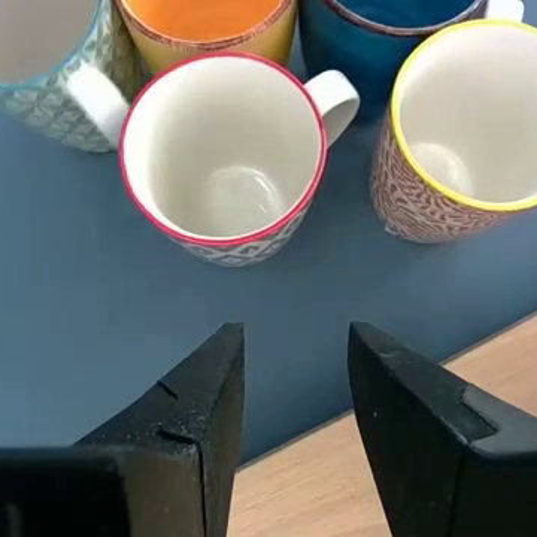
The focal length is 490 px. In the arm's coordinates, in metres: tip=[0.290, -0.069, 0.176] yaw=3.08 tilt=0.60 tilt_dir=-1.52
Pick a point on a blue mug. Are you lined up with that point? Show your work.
Blue mug: pixel (361, 35)
Where the gripper would land if it went straight down: (305, 373)
Gap right in the image: about 0.026 m
Gap up in the image: about 0.145 m
Image right, in the arm's axes = (cos(yaw), sin(yaw)) = (cos(3.08), sin(3.08)) = (-0.998, 0.062)
Image up, in the arm's axes = (-sin(yaw), cos(yaw)) = (-0.062, -0.998)
Move = gap right * image right + gap up * image up = 0.026 * (-0.998, 0.062) + 0.145 * (-0.062, -0.998) = (-0.035, -0.143) m
Goal = tip + move = (0.290, -0.069) + (-0.035, -0.143) = (0.255, -0.212) m
Distance to move = sqrt((-0.035)^2 + (-0.143)^2) = 0.147 m
Lined up (within 0.02 m)? 0.147 >= 0.02, so no
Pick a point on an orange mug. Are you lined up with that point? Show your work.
Orange mug: pixel (179, 29)
Where the gripper would land if it went straight down: (305, 373)
Gap right in the image: about -0.058 m
Gap up in the image: about 0.157 m
Image right, in the arm's axes = (cos(yaw), sin(yaw)) = (cos(3.08), sin(3.08)) = (-0.998, 0.062)
Image up, in the arm's axes = (-sin(yaw), cos(yaw)) = (-0.062, -0.998)
Move = gap right * image right + gap up * image up = -0.058 * (-0.998, 0.062) + 0.157 * (-0.062, -0.998) = (0.048, -0.160) m
Goal = tip + move = (0.290, -0.069) + (0.048, -0.160) = (0.338, -0.229) m
Distance to move = sqrt(0.048^2 + (-0.160)^2) = 0.167 m
Lined up (within 0.02 m)? 0.167 >= 0.02, so no
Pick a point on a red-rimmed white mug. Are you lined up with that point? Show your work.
Red-rimmed white mug: pixel (231, 129)
Where the gripper would land if it went straight down: (305, 373)
Gap right in the image: about -0.037 m
Gap up in the image: about 0.123 m
Image right, in the arm's axes = (cos(yaw), sin(yaw)) = (cos(3.08), sin(3.08)) = (-0.998, 0.062)
Image up, in the arm's axes = (-sin(yaw), cos(yaw)) = (-0.062, -0.998)
Move = gap right * image right + gap up * image up = -0.037 * (-0.998, 0.062) + 0.123 * (-0.062, -0.998) = (0.029, -0.125) m
Goal = tip + move = (0.290, -0.069) + (0.029, -0.125) = (0.319, -0.194) m
Distance to move = sqrt(0.029^2 + (-0.125)^2) = 0.128 m
Lined up (within 0.02 m)? 0.128 >= 0.02, so no
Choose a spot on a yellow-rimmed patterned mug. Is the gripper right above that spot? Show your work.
Yellow-rimmed patterned mug: pixel (488, 142)
Where the gripper would land if it went straight down: (305, 373)
Gap right in the image: about 0.100 m
Gap up in the image: about 0.120 m
Image right, in the arm's axes = (cos(yaw), sin(yaw)) = (cos(3.08), sin(3.08)) = (-0.998, 0.062)
Image up, in the arm's axes = (-sin(yaw), cos(yaw)) = (-0.062, -0.998)
Move = gap right * image right + gap up * image up = 0.100 * (-0.998, 0.062) + 0.120 * (-0.062, -0.998) = (-0.107, -0.114) m
Goal = tip + move = (0.290, -0.069) + (-0.107, -0.114) = (0.183, -0.183) m
Distance to move = sqrt((-0.107)^2 + (-0.114)^2) = 0.156 m
Lined up (within 0.02 m)? 0.156 >= 0.02, so no
